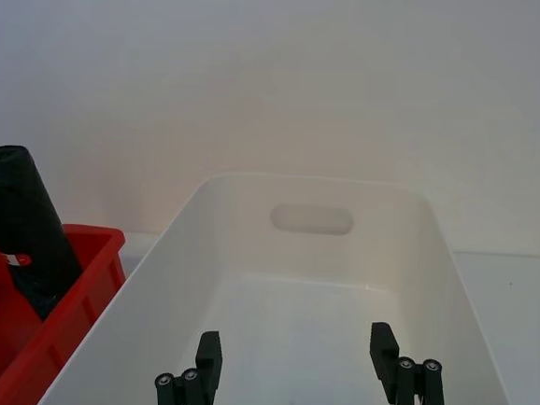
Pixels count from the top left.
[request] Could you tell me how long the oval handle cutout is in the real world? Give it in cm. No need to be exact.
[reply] 8
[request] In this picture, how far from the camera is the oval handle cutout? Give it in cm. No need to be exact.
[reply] 34
